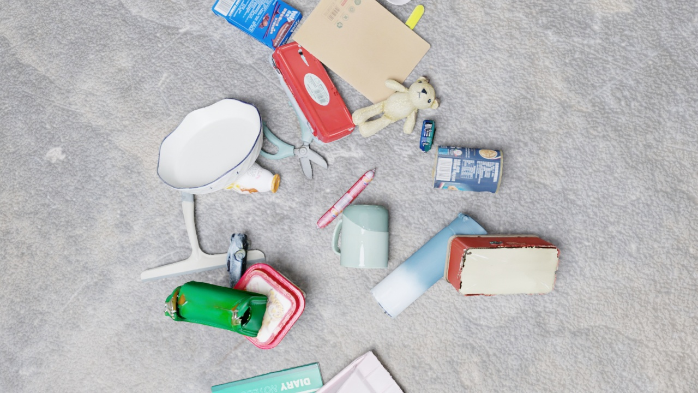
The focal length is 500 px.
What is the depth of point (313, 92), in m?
0.885
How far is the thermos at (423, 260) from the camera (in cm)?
86.1
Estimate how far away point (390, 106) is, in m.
0.852
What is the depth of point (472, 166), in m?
0.821
